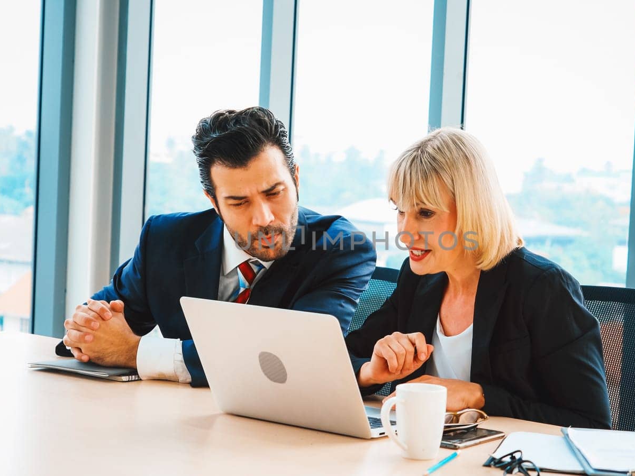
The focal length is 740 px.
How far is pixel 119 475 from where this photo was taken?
3.40 ft

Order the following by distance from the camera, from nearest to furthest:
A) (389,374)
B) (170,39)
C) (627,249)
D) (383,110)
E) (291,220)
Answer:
(389,374), (291,220), (627,249), (383,110), (170,39)

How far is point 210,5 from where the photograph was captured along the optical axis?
3372mm

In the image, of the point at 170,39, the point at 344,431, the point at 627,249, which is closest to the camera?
the point at 344,431

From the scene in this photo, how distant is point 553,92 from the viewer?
8.34 ft

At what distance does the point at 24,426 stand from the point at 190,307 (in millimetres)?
333

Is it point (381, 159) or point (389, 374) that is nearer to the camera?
point (389, 374)

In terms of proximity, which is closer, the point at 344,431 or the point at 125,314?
the point at 344,431

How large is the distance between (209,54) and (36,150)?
887 mm

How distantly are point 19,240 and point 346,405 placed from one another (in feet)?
8.56

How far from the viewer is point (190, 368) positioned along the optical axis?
1.61 m

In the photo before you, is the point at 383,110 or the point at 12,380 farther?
the point at 383,110

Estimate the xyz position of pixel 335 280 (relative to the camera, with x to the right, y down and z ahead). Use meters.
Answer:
(0.05, 0.11, 1.89)

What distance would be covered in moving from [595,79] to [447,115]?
53 centimetres

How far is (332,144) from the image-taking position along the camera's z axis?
3.07 metres

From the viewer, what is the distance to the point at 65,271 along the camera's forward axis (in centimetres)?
343

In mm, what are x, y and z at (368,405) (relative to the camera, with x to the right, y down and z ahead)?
(103, 341, 1504)

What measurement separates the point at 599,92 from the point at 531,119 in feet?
0.80

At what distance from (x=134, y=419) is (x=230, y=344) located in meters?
0.22

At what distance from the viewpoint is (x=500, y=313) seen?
5.31ft

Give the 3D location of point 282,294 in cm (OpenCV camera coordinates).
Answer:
(-9, 14, 192)

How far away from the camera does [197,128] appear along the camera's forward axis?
206cm

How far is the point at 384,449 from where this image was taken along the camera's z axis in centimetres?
118
